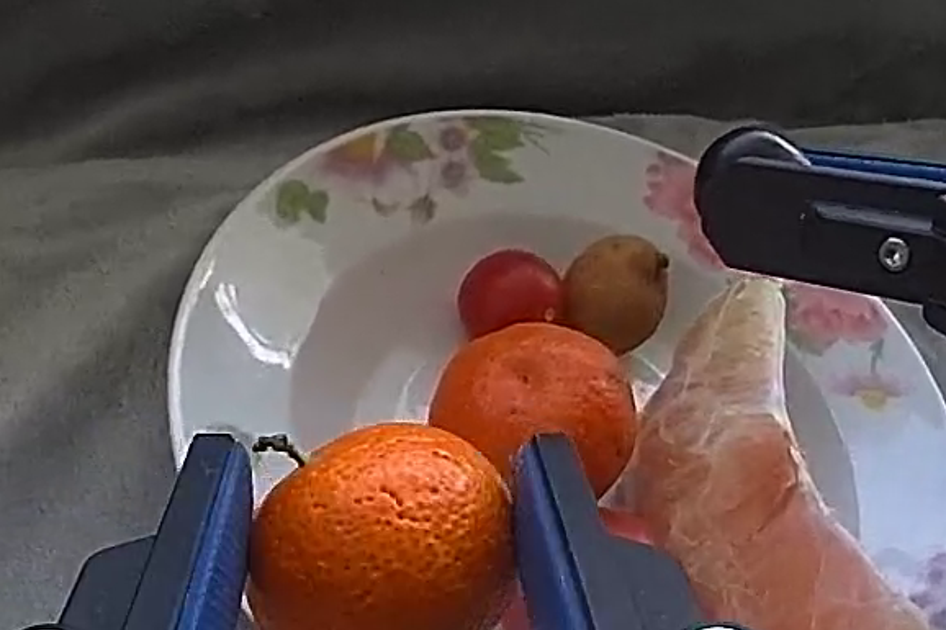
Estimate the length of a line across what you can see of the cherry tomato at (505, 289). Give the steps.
Actual size ≈ 2.4 cm
Endpoints: (458, 300), (560, 278)
Apparent size = sqrt((560 - 458)^2 + (300 - 278)^2) = 104 px
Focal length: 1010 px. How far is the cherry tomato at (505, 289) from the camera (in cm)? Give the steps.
Depth = focal length * actual size / apparent size = 1010 * 2.4 / 104 = 23.3 cm
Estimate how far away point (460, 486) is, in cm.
11.5
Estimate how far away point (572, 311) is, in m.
0.23
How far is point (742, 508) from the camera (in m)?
0.18
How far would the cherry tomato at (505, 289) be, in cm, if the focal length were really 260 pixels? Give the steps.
Depth = focal length * actual size / apparent size = 260 * 2.4 / 104 = 6.0 cm
